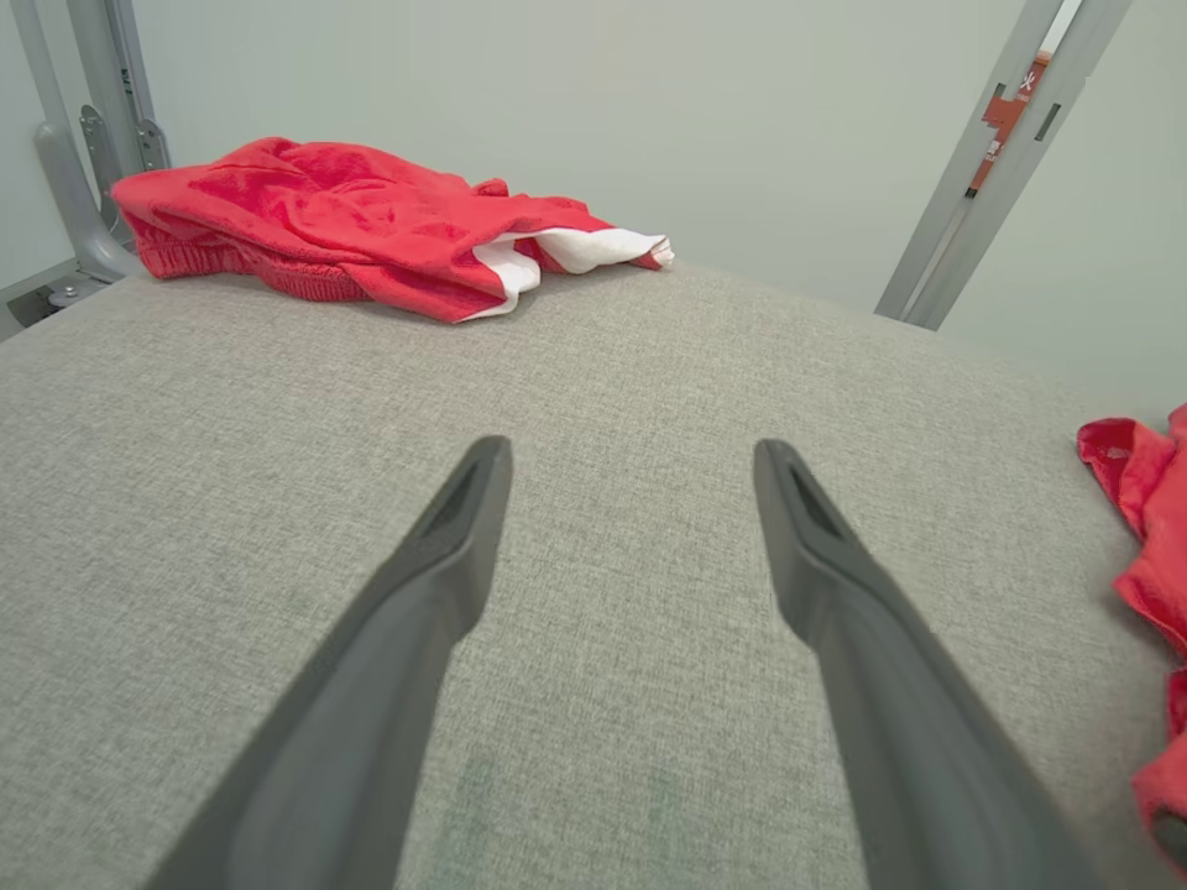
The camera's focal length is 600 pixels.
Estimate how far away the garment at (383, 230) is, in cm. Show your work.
Actual span: about 25.2 cm
Edge pixels: (114, 189), (604, 264)
Apparent span = sqrt((604 - 114)^2 + (264 - 189)^2) = 496 px
Depth = focal length * actual span / apparent span = 600 * 25.2 / 496 = 30.5 cm
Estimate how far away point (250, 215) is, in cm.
28.7
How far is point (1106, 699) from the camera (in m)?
0.20
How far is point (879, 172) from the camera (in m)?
0.63
